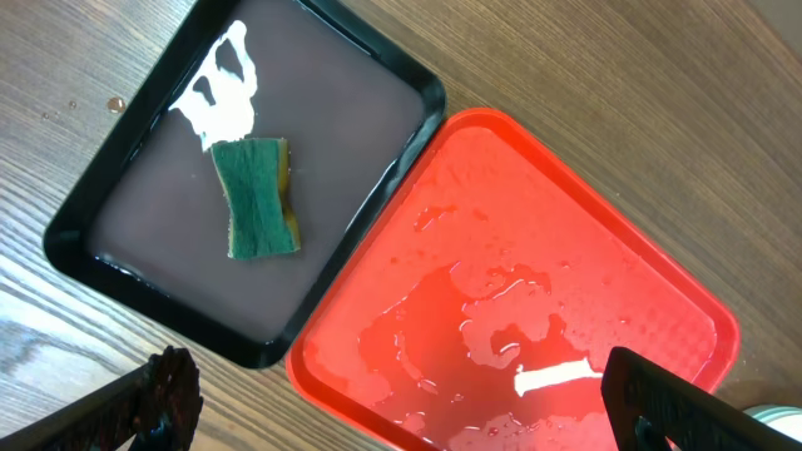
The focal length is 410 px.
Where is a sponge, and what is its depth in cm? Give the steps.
Location: (252, 160)
Edge pixels: (248, 139), (264, 256)
Size in pixels = sqrt((264 - 248)^2 + (256 - 139)^2) = 118 px
Real size ≈ 8.9 cm
Depth = focal length * real size / size in pixels = 410 * 8.9 / 118 = 30.9 cm
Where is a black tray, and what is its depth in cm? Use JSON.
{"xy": [73, 261], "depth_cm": 30.0}
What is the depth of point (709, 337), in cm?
43.5
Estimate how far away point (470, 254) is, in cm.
37.3
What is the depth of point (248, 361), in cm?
32.6
